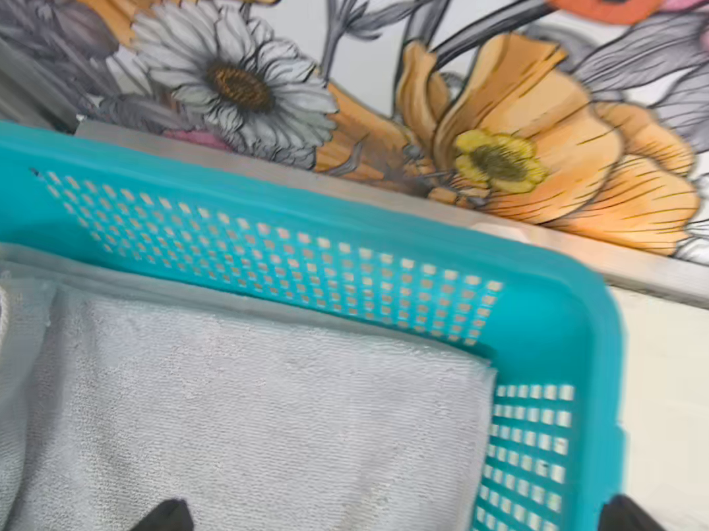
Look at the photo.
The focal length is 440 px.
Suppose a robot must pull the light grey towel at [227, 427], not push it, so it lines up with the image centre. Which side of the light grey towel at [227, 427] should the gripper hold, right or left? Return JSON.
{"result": "right"}
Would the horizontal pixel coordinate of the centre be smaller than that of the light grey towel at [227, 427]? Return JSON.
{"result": "no"}
